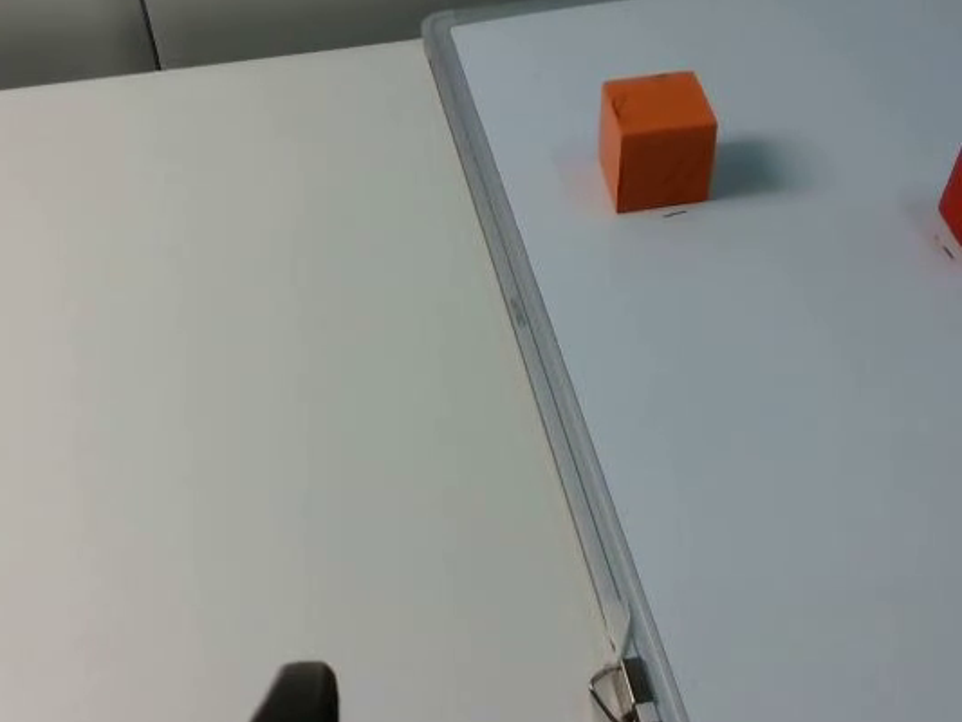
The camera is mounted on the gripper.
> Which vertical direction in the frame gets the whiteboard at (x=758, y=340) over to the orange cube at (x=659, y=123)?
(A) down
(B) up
B
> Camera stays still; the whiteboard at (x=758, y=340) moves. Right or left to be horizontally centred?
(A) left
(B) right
A
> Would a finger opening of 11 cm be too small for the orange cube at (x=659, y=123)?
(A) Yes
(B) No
B
